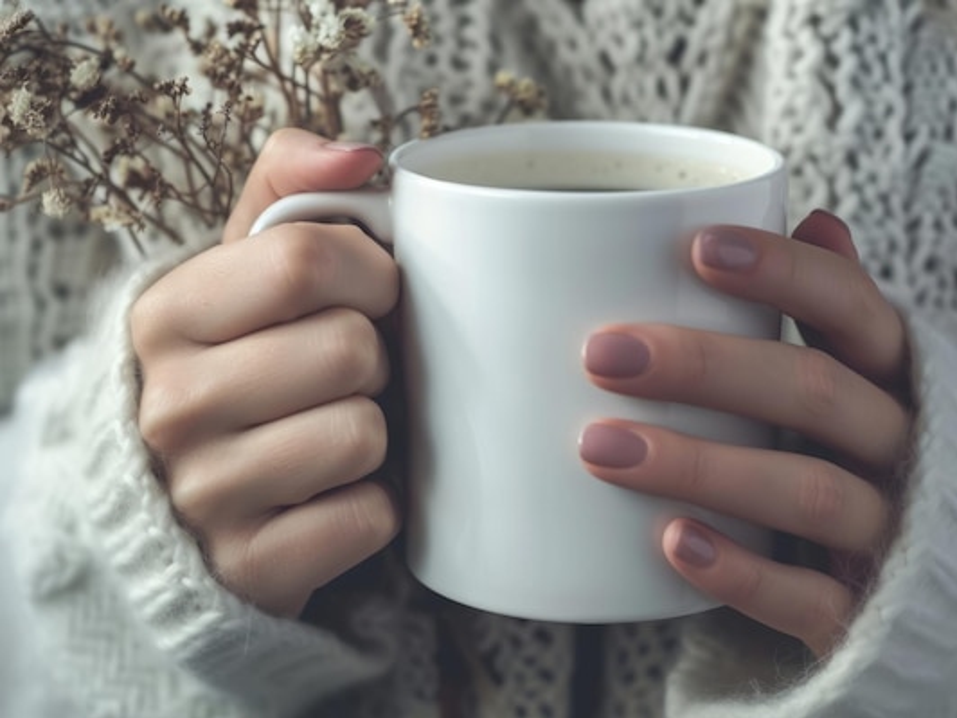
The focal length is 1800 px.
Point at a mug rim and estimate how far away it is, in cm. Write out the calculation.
Pixel: (590, 128)
Edge pixels: (389, 157), (785, 161)
Size in pixels = √((785 - 389)² + (161 - 157)²) = 396 px
True size ≈ 8.5 cm
Depth = focal length × true size / size in pixels = 1800 × 8.5 / 396 = 38.6 cm
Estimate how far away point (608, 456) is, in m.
0.348
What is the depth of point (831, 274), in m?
0.376
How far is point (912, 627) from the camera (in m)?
0.400
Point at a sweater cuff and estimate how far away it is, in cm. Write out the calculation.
Pixel: (177, 556)
Edge pixels: (87, 355), (281, 704)
Size in pixels = √((281 - 87)² + (704 - 355)²) = 399 px
True size ≈ 8.9 cm
Depth = focal length × true size / size in pixels = 1800 × 8.9 / 399 = 40.2 cm
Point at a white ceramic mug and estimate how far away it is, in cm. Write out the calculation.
Pixel: (526, 335)
Edge pixels: (529, 616), (569, 123)
Size in pixels = √((569 - 529)² + (616 - 123)²) = 495 px
True size ≈ 9.8 cm
Depth = focal length × true size / size in pixels = 1800 × 9.8 / 495 = 35.6 cm
